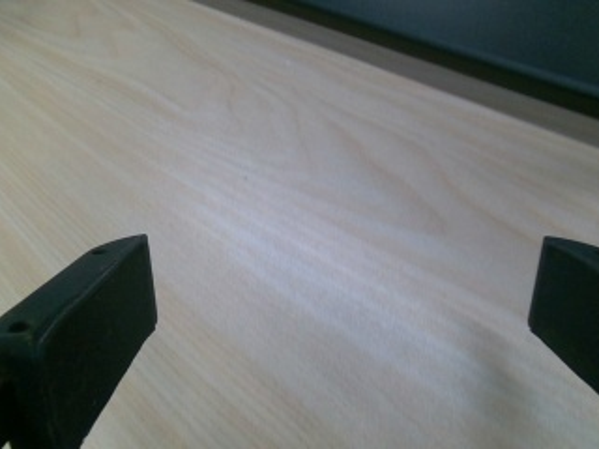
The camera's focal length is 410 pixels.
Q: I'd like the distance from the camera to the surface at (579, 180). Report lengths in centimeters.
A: 13.8 centimeters
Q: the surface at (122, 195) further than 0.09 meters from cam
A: yes
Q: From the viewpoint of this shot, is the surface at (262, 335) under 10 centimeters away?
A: no
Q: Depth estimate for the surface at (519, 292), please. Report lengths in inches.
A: 4.8 inches
